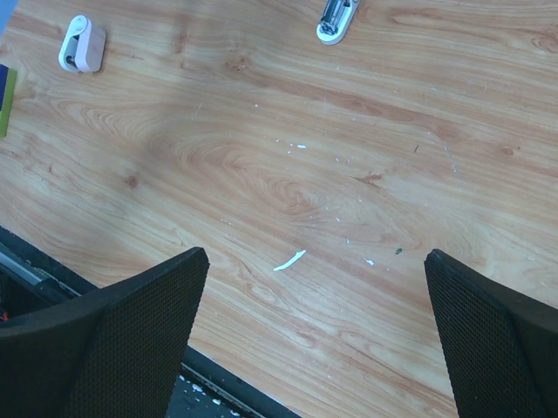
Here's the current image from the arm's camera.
Does the thin white scrap at pixel x=301, y=252 appear on the left or right relative to the tool tip? Use a full sentence.
Horizontally, the thin white scrap at pixel x=301, y=252 is offset from the gripper to the left.

How far ahead of the fingertips, along the gripper's axis, is the thin white scrap at pixel x=301, y=252, in cm? Use a full sentence.
The axial distance from the jaws to the thin white scrap at pixel x=301, y=252 is 10 centimeters.

